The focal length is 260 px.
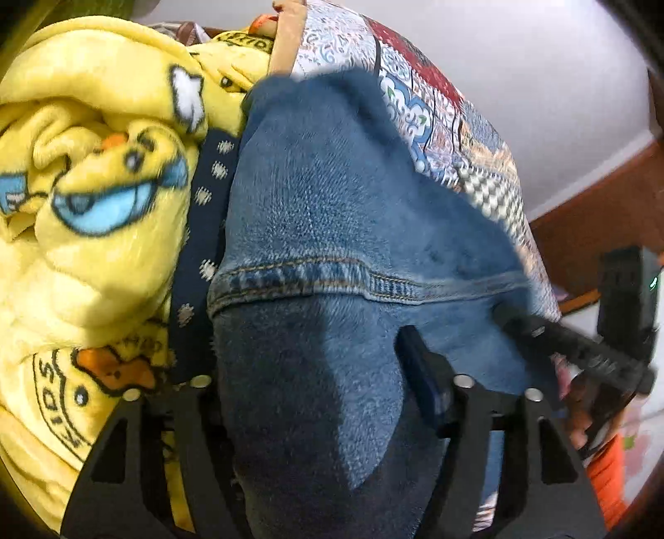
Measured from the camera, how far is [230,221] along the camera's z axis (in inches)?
3.69

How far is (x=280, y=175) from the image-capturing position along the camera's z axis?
9.4cm

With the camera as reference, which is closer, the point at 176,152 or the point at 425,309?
the point at 176,152

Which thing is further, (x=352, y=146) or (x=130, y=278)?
(x=352, y=146)

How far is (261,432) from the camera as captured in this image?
0.196 feet

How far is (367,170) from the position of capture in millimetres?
115

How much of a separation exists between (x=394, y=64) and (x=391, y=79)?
0.086 feet

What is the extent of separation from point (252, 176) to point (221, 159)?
0.038 m

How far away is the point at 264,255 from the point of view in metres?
0.077

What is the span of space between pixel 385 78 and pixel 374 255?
0.799 ft

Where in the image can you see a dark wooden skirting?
[598, 224]

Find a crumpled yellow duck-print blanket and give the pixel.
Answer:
(103, 199)

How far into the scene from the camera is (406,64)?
23.4 centimetres

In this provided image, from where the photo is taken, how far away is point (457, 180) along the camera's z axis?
0.280m

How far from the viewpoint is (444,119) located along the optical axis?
30.0 centimetres

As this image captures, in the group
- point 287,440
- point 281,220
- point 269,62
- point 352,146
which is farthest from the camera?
point 269,62

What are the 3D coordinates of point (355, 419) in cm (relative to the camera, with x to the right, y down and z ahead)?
(0.7, 4.5, 6.6)

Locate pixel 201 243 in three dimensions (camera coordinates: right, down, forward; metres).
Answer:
(-0.058, -0.011, 0.103)

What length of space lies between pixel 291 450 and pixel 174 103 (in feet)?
0.478
